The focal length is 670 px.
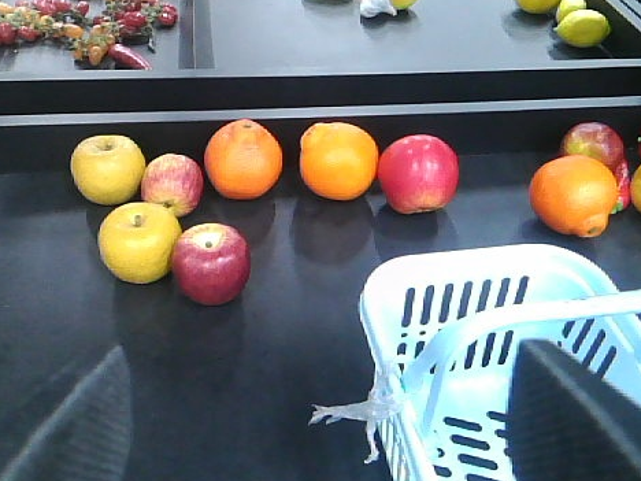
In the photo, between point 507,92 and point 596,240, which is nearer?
point 596,240

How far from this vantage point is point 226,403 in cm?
59.9

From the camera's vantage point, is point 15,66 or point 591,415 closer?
point 591,415

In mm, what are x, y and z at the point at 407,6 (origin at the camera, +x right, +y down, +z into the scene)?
(162, -437, 1253)

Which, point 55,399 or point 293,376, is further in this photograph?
point 293,376

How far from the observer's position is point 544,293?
1.905 feet

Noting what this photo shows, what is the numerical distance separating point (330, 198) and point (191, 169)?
0.566 feet

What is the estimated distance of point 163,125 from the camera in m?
0.814

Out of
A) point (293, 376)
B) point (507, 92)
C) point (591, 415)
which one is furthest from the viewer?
point (507, 92)

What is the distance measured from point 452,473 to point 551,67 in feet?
2.078

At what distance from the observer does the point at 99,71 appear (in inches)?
34.87

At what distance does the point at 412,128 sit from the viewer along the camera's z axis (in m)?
0.867

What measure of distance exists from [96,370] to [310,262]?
631mm

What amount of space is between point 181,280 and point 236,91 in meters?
0.349

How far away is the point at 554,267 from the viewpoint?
557 mm

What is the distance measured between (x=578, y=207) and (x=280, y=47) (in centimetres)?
58.3

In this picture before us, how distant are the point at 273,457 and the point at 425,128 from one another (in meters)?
0.479

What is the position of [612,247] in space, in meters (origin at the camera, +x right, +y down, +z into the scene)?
(0.336, 0.008, 0.784)

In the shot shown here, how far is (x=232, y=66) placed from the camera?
3.475ft

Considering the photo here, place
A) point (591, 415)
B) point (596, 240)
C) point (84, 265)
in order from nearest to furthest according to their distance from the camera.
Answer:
point (591, 415)
point (84, 265)
point (596, 240)

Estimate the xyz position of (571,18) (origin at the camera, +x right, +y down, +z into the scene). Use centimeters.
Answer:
(42.4, -37.5, 113.8)

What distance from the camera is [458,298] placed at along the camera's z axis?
1.841ft

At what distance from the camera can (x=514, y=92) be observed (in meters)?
0.972
